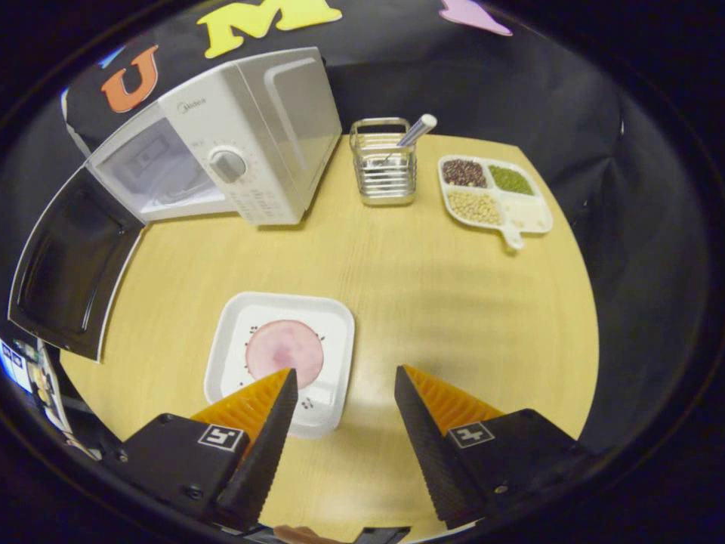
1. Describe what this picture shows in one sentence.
A two-fingered gripper with orange pads hovers over a light wooden table holding an open white microwave, a metal wire basket, a divided dish of beans or grains, and a white square plate with a round pink item on it.
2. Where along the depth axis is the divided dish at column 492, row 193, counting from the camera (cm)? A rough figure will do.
28 centimetres
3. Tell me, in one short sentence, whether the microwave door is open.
Yes, the microwave door is open.
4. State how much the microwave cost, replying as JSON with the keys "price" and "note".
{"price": null, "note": "The price of the microwave can't be told from the photo."}
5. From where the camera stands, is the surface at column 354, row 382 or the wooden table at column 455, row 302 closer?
The surface at column 354, row 382
